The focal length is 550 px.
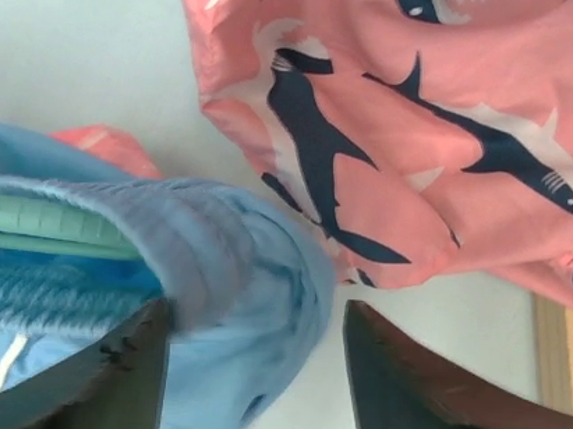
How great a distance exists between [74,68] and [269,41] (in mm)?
233

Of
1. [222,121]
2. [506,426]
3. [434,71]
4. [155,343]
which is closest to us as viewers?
[506,426]

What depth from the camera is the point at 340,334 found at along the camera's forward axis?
38.4 centimetres

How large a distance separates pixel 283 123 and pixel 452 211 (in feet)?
0.395

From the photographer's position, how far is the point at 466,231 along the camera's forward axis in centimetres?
31.2

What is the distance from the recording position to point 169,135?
0.426 metres

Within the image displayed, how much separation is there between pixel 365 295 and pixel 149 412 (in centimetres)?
28.5

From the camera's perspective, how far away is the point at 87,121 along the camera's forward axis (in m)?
0.434

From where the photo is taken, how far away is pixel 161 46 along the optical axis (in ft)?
1.449

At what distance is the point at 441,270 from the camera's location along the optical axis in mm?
299

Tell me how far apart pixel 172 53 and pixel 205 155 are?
0.296 feet

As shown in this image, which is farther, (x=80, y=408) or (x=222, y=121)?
(x=222, y=121)

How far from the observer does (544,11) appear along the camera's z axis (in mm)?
257

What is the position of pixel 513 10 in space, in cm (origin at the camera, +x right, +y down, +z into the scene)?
(9.8, -8.8, 24.4)

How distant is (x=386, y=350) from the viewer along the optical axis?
0.102 meters

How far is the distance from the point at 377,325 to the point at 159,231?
0.205 feet

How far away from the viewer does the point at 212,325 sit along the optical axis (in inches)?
6.12

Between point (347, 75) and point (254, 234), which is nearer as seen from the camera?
point (254, 234)

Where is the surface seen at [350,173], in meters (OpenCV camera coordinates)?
(0.031, -0.020, 0.270)

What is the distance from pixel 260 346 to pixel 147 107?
1.009ft

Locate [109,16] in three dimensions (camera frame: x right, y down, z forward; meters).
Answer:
(-0.146, -0.163, 0.451)

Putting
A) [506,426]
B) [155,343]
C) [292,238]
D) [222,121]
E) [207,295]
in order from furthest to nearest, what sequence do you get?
[222,121] > [292,238] > [207,295] > [155,343] > [506,426]

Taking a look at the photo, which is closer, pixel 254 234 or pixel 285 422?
pixel 254 234
